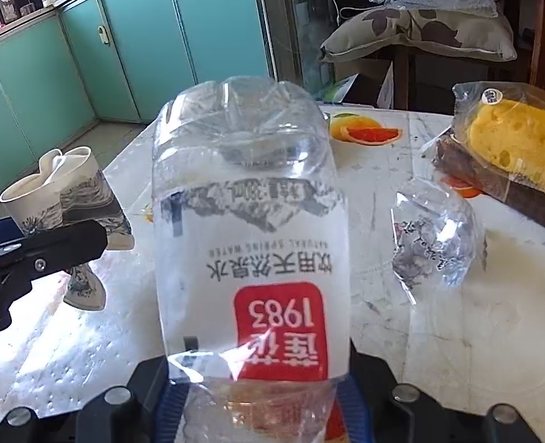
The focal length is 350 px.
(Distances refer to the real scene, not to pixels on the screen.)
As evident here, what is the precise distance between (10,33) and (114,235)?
1737 mm

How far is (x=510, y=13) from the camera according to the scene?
821 millimetres

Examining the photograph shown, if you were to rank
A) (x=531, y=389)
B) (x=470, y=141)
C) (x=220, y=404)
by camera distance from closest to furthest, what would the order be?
(x=220, y=404) → (x=531, y=389) → (x=470, y=141)

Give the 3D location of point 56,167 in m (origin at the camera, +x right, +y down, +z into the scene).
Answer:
(-0.102, -0.027, 0.140)

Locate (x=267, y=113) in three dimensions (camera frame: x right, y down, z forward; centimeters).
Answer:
(-0.1, -3.2, 10.0)

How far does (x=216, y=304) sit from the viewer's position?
0.279 feet

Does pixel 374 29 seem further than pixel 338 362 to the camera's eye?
Yes

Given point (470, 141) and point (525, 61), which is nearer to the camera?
point (470, 141)

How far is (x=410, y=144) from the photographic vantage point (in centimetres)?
28.6

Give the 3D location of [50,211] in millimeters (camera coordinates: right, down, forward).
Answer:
(-96, -6, 129)

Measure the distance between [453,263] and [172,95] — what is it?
4.429ft

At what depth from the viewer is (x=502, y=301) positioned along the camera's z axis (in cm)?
16.2

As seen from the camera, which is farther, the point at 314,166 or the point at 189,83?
the point at 189,83

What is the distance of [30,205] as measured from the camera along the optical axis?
0.404ft

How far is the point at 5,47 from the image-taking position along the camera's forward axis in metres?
1.108

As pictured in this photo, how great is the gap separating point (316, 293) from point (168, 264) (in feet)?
0.134

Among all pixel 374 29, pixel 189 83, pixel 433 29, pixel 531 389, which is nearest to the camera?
pixel 531 389

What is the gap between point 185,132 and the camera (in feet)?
0.324

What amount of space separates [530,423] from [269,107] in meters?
0.178

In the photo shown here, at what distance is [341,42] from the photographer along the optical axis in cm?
78.1

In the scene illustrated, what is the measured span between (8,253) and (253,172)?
9.5cm

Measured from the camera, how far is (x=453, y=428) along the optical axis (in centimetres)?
6.5

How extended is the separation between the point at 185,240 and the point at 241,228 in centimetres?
1.6
